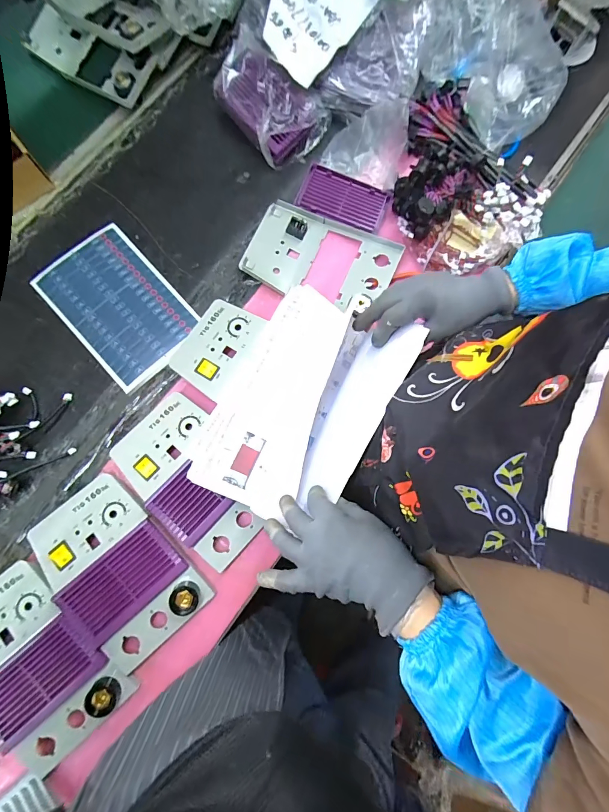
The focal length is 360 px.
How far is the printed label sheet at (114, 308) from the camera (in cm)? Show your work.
Endpoints: (66, 252), (166, 366)
Real size ≈ 24.1 cm
Apparent size = √((166 - 66)² + (366 - 252)²) = 152 px
Depth = focal length · real size / apparent size = 360 · 24.1 / 152 = 57.1 cm
